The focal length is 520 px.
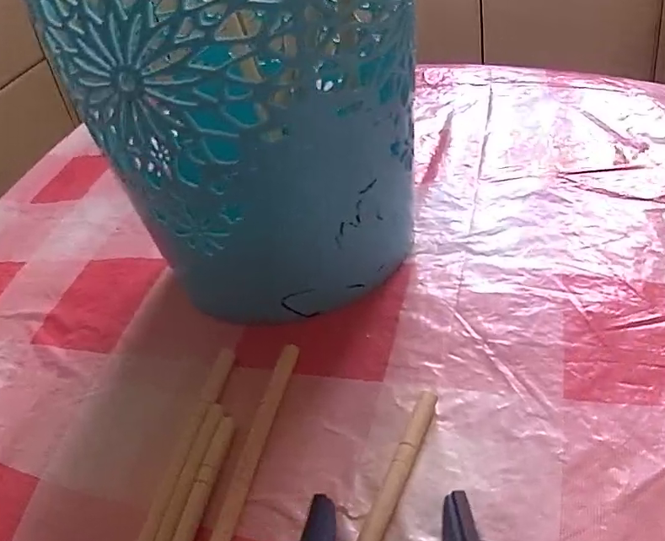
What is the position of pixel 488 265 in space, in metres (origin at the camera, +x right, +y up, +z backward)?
(0.057, 0.003, -0.187)

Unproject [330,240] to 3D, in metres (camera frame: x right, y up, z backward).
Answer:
(-0.001, 0.010, -0.164)

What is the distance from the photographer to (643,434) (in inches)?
4.74

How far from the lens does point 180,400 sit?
0.165 meters

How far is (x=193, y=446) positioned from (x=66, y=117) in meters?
1.477

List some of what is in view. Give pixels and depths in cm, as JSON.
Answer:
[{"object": "red-checked tablecloth", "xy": [643, 343], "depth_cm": 14.5}, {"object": "teal cut-out basket", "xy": [246, 99], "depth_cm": 12.5}]

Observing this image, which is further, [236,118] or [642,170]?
[642,170]

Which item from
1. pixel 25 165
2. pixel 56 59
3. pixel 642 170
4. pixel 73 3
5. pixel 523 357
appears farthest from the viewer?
pixel 25 165

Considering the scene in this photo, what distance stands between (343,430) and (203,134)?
91mm

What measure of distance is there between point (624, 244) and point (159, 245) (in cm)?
17.6

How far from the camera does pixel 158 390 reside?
0.558ft

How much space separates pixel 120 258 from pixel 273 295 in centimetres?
10.8

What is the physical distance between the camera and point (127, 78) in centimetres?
12.0

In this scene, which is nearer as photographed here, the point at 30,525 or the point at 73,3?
the point at 73,3

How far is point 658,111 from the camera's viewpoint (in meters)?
0.268

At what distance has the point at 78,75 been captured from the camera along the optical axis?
0.126m

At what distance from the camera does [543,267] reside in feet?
0.592

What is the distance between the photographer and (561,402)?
0.135m
